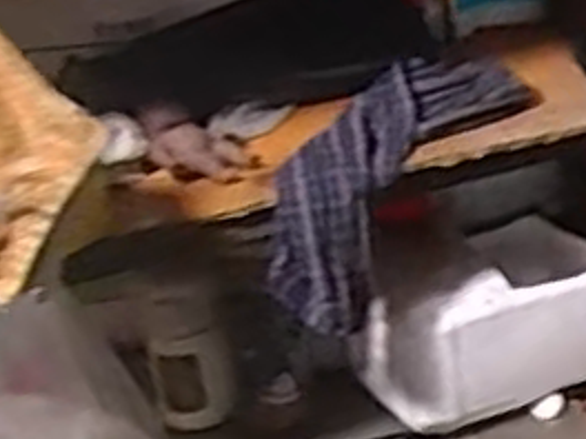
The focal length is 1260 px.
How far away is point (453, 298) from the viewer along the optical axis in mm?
1098

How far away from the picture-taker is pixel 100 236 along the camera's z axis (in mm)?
1004

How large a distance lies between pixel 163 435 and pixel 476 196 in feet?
1.289

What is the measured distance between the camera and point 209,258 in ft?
4.047

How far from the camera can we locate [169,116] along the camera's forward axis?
1.087 m

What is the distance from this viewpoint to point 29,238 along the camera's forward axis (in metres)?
0.875

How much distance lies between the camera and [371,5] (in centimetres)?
129.6

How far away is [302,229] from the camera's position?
99.3 cm

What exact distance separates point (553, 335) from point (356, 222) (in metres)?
0.257

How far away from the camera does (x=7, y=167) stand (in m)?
0.861

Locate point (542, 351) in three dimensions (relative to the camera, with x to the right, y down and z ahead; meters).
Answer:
(0.228, 0.121, 1.145)

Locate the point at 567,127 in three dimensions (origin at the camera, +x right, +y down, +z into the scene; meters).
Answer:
(0.224, -0.075, 1.012)

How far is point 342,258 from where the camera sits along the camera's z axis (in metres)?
1.000

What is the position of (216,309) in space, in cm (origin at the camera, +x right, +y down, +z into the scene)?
(-7.1, 8.3, 119.9)

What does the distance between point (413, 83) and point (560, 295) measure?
0.781ft

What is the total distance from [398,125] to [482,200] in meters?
0.270

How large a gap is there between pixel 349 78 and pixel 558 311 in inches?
11.24
